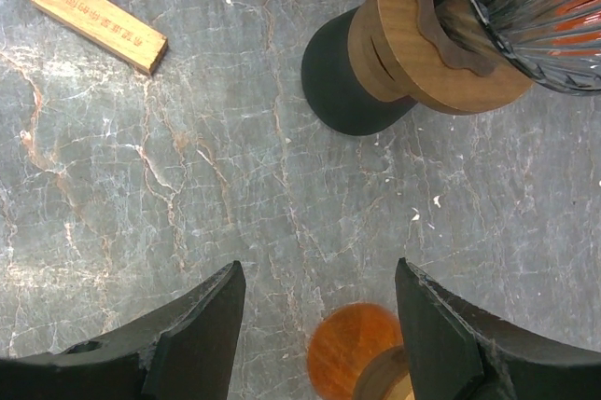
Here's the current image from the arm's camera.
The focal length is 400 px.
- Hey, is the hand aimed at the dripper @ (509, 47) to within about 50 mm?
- nope
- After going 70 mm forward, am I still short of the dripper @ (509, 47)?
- nope
